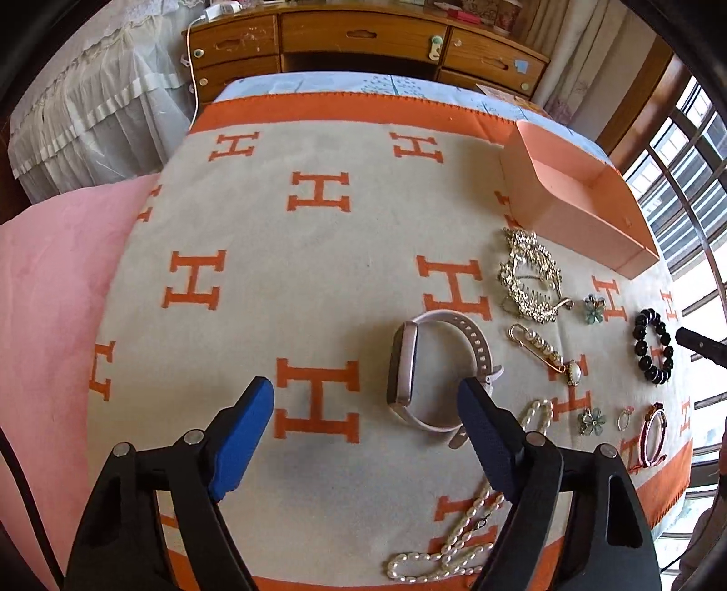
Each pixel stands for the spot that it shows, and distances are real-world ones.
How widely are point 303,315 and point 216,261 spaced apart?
0.241 ft

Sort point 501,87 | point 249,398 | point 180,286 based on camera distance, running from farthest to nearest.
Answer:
1. point 501,87
2. point 180,286
3. point 249,398

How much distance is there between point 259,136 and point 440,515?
13.03 inches

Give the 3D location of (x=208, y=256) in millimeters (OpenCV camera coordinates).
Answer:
(-105, -35, 169)

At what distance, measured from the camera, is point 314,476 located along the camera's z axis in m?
0.126

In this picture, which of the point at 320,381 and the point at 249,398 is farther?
the point at 320,381

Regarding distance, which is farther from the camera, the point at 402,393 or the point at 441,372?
the point at 441,372

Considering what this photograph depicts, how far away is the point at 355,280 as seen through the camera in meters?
0.169

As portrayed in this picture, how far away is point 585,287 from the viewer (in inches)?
7.26

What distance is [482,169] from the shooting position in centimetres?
22.3

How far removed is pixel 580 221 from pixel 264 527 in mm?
302

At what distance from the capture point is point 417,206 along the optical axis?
19.6cm

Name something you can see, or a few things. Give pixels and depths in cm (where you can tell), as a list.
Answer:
- pink cover (49, 291)
- ring (625, 418)
- pink smartwatch (430, 371): 15.2 cm
- gold hair comb (529, 275): 18.2 cm
- pearl pin (545, 352): 15.7 cm
- pearl necklace (459, 536)

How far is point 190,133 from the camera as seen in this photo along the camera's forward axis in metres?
0.223

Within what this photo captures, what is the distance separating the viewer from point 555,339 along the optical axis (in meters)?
0.164

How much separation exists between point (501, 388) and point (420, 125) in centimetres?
25.7

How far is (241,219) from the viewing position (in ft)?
0.595

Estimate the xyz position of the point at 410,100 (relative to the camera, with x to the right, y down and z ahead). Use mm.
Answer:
(58, -247, 263)
